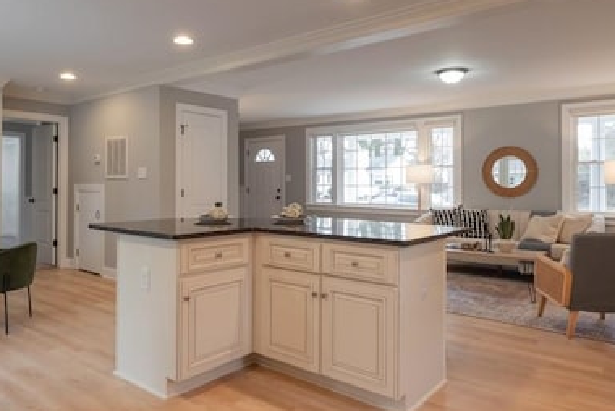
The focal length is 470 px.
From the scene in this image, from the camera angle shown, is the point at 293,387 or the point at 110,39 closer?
the point at 293,387

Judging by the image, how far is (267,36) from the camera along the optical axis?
3786 millimetres

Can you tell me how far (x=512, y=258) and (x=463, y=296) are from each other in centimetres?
102

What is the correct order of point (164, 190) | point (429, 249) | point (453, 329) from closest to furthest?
point (429, 249), point (453, 329), point (164, 190)

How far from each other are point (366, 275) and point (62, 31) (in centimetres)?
303

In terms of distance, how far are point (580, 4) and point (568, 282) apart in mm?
2003

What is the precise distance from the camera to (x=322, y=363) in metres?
2.71

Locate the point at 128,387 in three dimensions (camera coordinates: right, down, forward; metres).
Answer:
(-1.05, 1.05, 2.75)

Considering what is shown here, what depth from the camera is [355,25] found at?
11.3ft

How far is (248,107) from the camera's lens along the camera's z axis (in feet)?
24.2

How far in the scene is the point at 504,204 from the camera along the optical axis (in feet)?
22.2

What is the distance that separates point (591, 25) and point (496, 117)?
3.14 meters

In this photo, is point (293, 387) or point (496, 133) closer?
point (293, 387)

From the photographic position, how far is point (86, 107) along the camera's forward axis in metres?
6.19

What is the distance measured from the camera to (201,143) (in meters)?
5.75

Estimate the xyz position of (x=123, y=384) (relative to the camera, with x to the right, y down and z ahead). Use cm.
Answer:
(-109, 105, 279)

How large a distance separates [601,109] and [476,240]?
220cm

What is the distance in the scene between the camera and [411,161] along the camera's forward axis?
7.60 metres

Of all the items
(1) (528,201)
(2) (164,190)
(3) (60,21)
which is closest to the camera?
(3) (60,21)

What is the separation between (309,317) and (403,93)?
4.43 meters

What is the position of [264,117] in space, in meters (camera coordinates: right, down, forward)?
(-0.81, -1.64, 8.62)

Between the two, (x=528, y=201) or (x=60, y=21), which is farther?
(x=528, y=201)

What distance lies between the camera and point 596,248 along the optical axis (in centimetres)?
359
